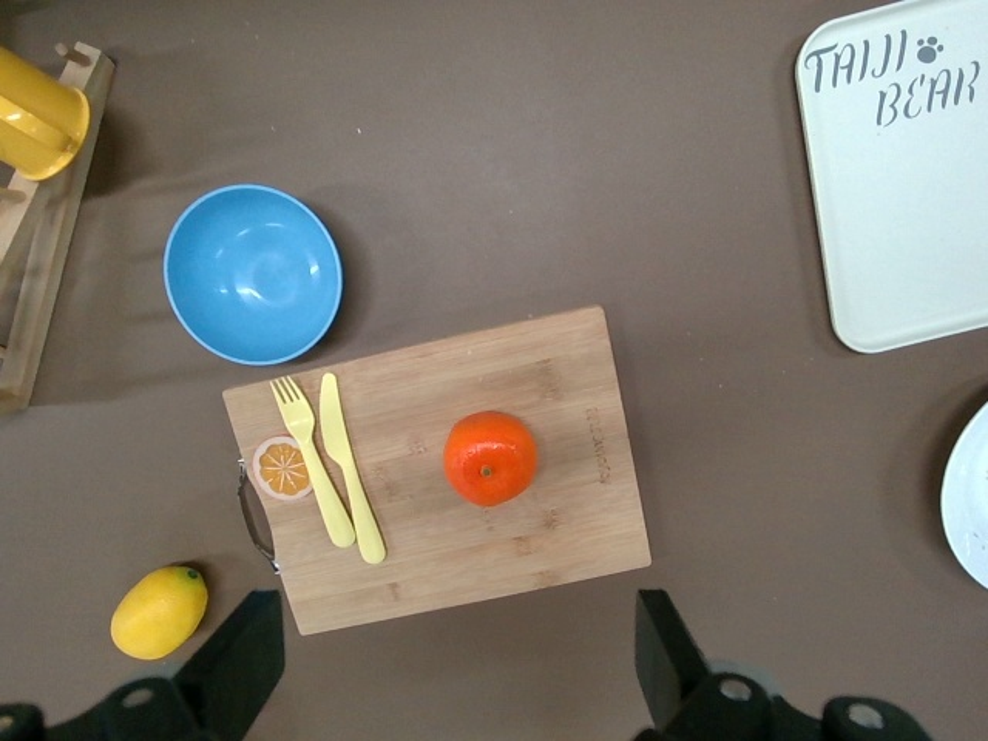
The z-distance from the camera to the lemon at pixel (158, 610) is fifty-one centimetres.
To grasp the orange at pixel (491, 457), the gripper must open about seven centimetres.
